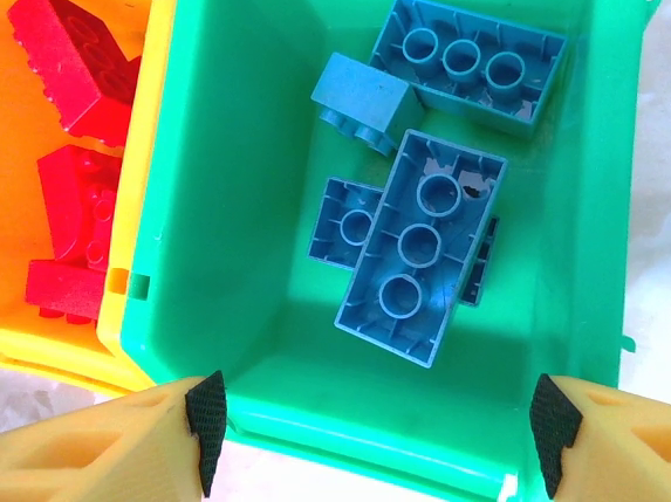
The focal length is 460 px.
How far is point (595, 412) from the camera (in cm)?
7.2
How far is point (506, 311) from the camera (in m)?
0.172
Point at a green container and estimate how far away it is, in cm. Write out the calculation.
Pixel: (176, 174)
Edges: (147, 184), (628, 224)
Span in pixels = sqrt((628 - 147)**2 + (224 - 184)**2) = 483 px
Real span ~ 12.3 cm
Depth = focal length * real span / span in pixels = 460 * 12.3 / 483 = 11.7 cm
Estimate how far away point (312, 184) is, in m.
0.200
